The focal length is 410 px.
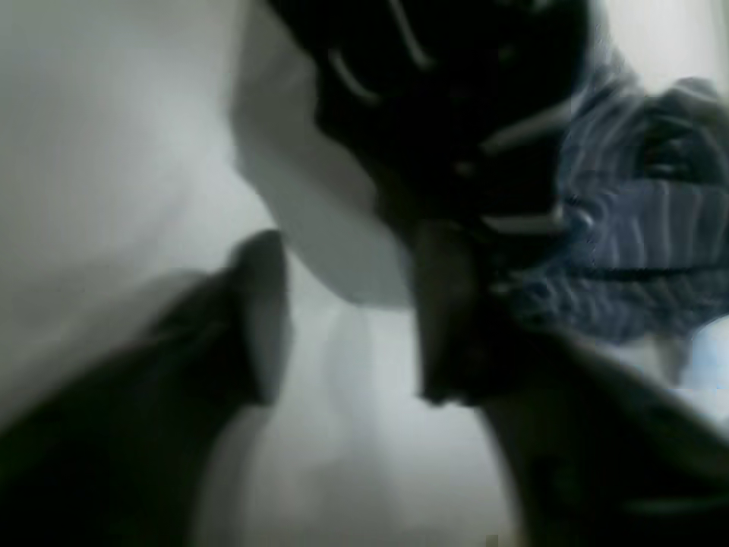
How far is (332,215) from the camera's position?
0.148 m

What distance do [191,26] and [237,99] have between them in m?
0.023

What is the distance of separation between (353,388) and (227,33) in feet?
0.407

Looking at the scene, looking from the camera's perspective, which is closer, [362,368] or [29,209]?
[29,209]

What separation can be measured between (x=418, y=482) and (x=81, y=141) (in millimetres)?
161

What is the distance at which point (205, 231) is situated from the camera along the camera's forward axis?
12.3cm

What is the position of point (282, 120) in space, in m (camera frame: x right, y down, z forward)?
(-0.028, -0.051, 0.138)

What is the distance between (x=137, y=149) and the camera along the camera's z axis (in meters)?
0.114

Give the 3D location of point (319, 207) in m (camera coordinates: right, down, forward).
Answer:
(-0.016, -0.023, 0.145)

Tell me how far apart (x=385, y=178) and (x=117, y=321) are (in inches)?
3.80

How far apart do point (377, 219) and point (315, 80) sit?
0.052 m

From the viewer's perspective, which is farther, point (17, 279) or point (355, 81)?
point (355, 81)

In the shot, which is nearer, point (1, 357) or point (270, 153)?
point (1, 357)

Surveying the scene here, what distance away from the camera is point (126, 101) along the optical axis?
113mm

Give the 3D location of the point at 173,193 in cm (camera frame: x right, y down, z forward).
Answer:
(-5.5, -2.3, 11.9)

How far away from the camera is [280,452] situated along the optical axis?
0.434ft

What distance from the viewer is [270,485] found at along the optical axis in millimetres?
130

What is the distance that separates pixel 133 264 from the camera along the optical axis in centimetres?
11.2

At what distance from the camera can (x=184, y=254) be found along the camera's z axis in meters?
0.119

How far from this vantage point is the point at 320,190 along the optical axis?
0.145 meters

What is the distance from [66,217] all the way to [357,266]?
8.9 centimetres
